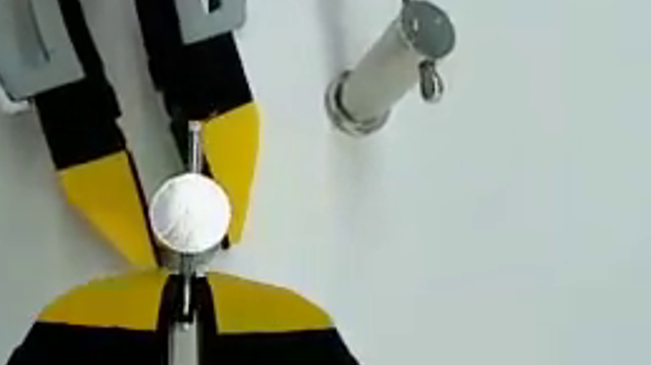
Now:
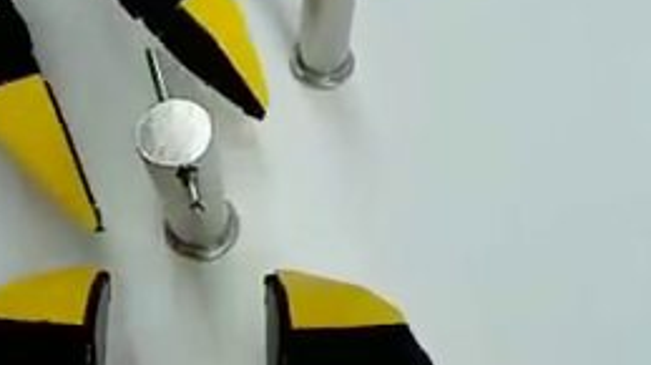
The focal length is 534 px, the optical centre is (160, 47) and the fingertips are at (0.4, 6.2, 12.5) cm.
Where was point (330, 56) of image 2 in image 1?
[367, 107]
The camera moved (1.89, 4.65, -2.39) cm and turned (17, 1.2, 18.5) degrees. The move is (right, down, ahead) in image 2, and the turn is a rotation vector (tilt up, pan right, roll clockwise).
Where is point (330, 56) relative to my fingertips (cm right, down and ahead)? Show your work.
Same point in image 1: (367, 107)
Lens distortion: small
With the camera's turn undone = (367, 107) rotated by (-17, -1.2, -18.5) degrees = (402, 200)
Disparity in y = 200 - 56 = 144 px
Pixels from centre = 200 - 47 = 153 px
Depth = (focal length * move down - pixels from centre * move ahead) / disparity = (534 * 4.65 - 153 * (-2.39)) / 144 = (2483.1 - (-365.67)) / 144 = 2848.77 / 144 = 19.8 cm
Right of the camera ~ 6.5 cm
Down from the camera ~ 0.3 cm
Offset = (right, down, depth) - fingertips = (6.5, 0.3, 19.8) - (0.4, 6.2, 12.5) = (6.1, -5.9, 7.3) cm
Would the fingertips close on that exact spot? no
